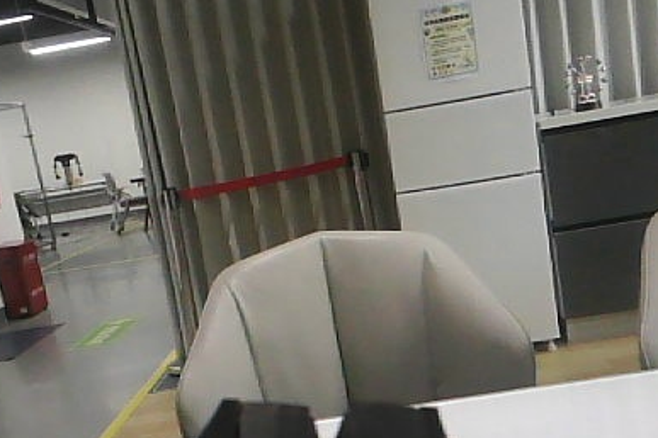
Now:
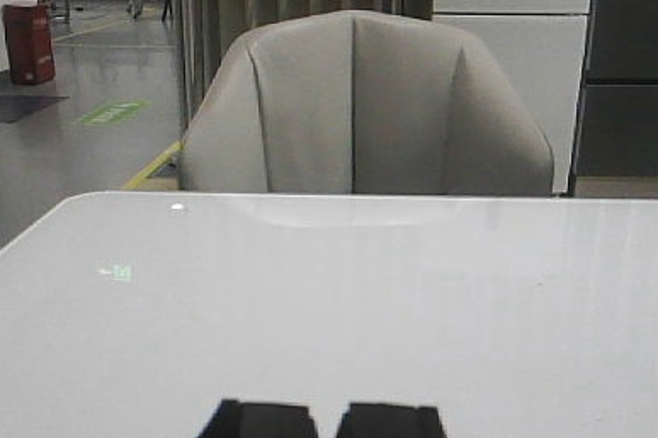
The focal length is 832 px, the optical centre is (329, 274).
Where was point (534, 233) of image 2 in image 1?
[525, 432]
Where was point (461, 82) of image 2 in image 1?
[430, 282]
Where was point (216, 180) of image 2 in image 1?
hidden
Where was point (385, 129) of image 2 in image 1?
[368, 337]
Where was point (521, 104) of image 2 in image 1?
[490, 294]
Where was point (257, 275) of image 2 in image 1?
out of view
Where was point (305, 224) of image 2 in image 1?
out of view
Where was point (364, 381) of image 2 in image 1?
out of view
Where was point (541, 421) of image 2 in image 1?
out of view
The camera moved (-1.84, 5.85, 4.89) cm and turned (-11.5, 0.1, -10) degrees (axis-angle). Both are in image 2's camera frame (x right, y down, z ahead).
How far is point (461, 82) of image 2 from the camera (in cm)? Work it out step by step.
Same point in image 1: (430, 282)
Lens distortion: small
Without the rotation = (430, 282) rotated by (11.5, -0.1, 10) degrees = (442, 132)
Shift in y = 132 - 82 = 50 px
Pixels from centre = 132 - 274 = -142 px
Depth = (focal length * move down - pixels from centre * move ahead) / shift = (832 * 5.85 - (-142) * 4.89) / 50 = (4867.2 - (-694.38)) / 50 = 5561.58 / 50 = 111.2 cm
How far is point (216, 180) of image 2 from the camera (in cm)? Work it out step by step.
Same point in image 1: hidden, so can't triangulate
Depth: about 106.1 cm
